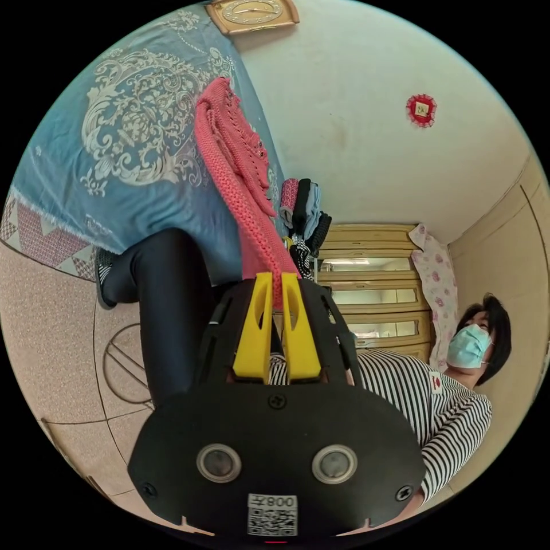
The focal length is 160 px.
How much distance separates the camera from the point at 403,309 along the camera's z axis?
1.575 metres

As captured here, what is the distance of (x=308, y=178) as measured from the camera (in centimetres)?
119.3

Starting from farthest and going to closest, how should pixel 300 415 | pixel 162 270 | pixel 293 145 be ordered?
pixel 293 145 → pixel 162 270 → pixel 300 415

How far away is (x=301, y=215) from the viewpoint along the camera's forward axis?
3.729 feet

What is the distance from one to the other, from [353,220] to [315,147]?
1224 millimetres

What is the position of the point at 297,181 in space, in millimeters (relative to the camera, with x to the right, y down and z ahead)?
(174, -830, 1200)

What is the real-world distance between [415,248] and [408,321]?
0.960 metres

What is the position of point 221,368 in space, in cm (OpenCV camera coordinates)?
(-2.4, 3.8, 6.2)

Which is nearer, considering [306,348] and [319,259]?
[306,348]

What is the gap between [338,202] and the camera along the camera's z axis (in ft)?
5.306

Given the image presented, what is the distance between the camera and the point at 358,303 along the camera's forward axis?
5.742 ft

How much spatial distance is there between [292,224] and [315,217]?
0.202 meters

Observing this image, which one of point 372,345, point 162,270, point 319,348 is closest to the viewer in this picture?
point 319,348

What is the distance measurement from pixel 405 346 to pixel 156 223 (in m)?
2.333

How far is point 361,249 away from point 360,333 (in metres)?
1.026

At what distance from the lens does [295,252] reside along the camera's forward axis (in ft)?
3.663

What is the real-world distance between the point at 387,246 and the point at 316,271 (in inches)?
39.40

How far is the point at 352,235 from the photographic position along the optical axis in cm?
190.6

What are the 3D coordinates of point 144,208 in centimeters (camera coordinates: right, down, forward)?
(-24.4, -13.2, 21.6)

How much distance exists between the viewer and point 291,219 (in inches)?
47.36

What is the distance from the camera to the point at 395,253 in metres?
1.702

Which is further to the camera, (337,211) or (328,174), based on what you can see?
(337,211)

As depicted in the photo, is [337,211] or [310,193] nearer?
[310,193]
